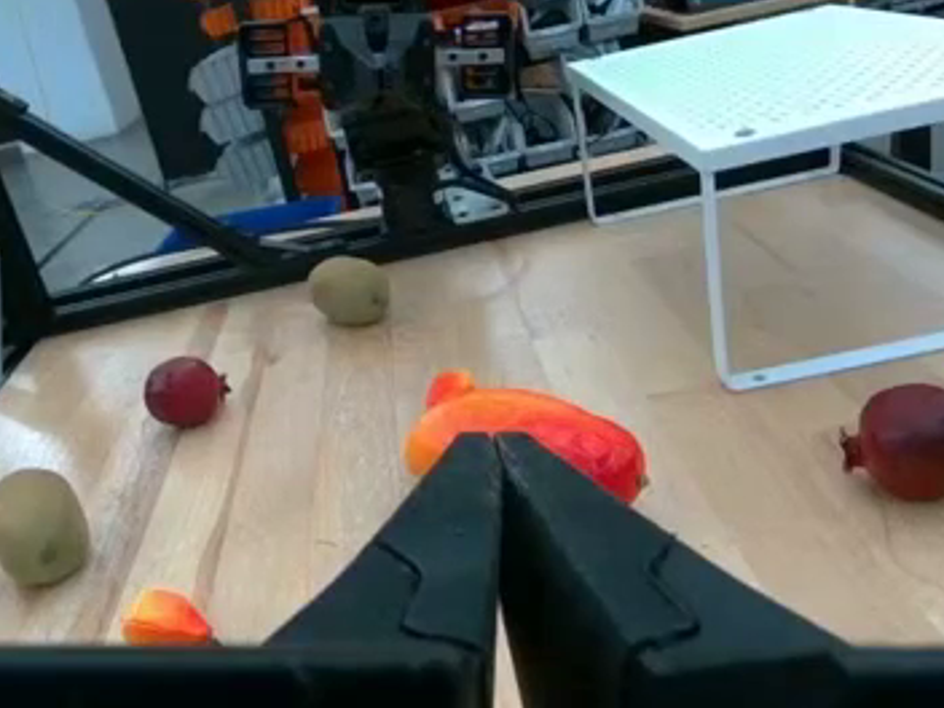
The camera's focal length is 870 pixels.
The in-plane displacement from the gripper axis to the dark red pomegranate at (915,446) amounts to 195 millimetres right and 114 millimetres down.
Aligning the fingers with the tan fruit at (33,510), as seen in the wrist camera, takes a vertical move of 186 millimetres down.
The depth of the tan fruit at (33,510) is 433 millimetres.
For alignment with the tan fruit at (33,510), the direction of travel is left.
